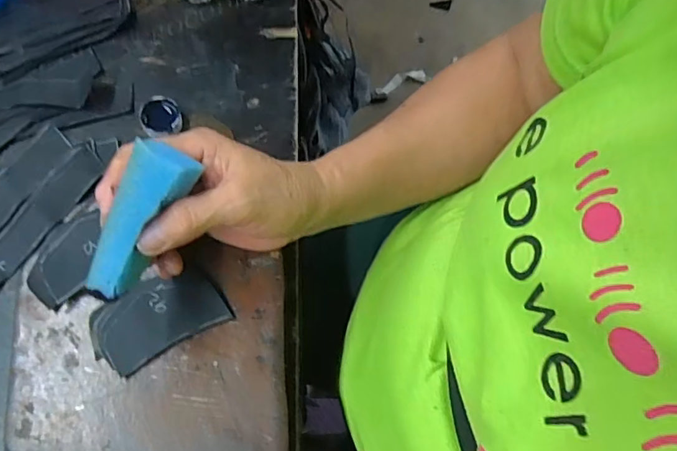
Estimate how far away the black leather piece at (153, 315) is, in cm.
31.6
